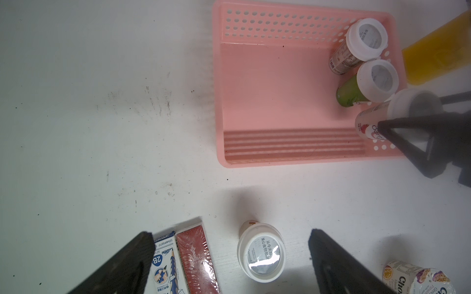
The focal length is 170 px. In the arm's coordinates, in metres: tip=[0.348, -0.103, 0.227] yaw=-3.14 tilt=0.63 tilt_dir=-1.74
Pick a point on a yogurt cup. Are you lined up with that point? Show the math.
Yogurt cup: pixel (409, 279)
Going straight down, the gripper lands at: (218, 192)
Offset right in the picture ≈ 0.329 m
Offset up in the picture ≈ -0.137 m
Picture right, in the arm's axes = (cos(yaw), sin(yaw)) = (cos(-3.14), sin(-3.14)) = (-1.000, -0.002)
Picture up, in the arm's axes = (-sin(yaw), cos(yaw)) = (0.002, -1.000)
Move = offset right · picture right + offset up · picture up = 0.329 · (-1.000, -0.002) + (-0.137) · (0.002, -1.000) = (-0.329, 0.136) m
Goal = tip + move = (0.348, -0.103) + (-0.329, 0.136) = (0.019, 0.033) m
Length of the move = √((-0.329)² + 0.136²) = 0.356 m
Lined up (within 0.02 m)? 0.356 ≥ 0.02, so no
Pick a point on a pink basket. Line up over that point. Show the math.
Pink basket: pixel (283, 121)
Going straight down, the gripper lands at: (218, 192)
Offset right in the picture ≈ 0.132 m
Offset up in the picture ≈ 0.130 m
Picture right, in the arm's axes = (cos(yaw), sin(yaw)) = (cos(-3.14), sin(-3.14)) = (-1.000, -0.002)
Picture up, in the arm's axes = (-sin(yaw), cos(yaw)) = (0.002, -1.000)
Move = offset right · picture right + offset up · picture up = 0.132 · (-1.000, -0.002) + 0.130 · (0.002, -1.000) = (-0.132, -0.130) m
Goal = tip + move = (0.348, -0.103) + (-0.132, -0.130) = (0.216, -0.233) m
Length of the move = √((-0.132)² + (-0.130)²) = 0.185 m
Lined up already (within 0.02 m)? 0.185 ≥ 0.02, so no
